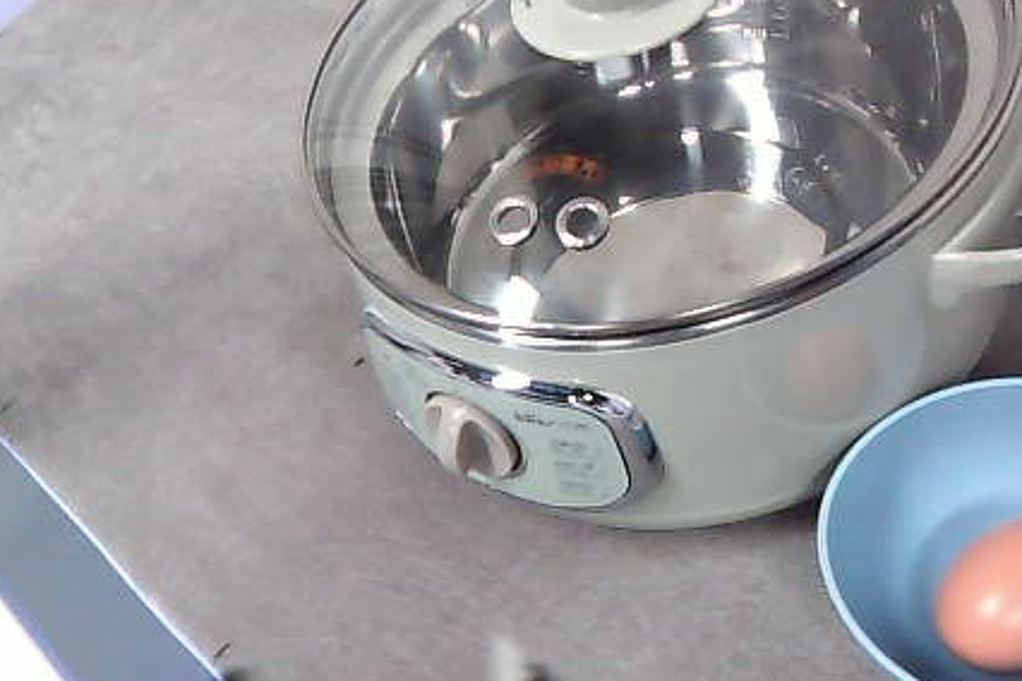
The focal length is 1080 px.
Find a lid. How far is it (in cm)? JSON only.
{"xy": [567, 195], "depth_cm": 47.6}
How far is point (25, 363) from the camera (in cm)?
60.7
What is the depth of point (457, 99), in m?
0.453
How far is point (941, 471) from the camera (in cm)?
37.7
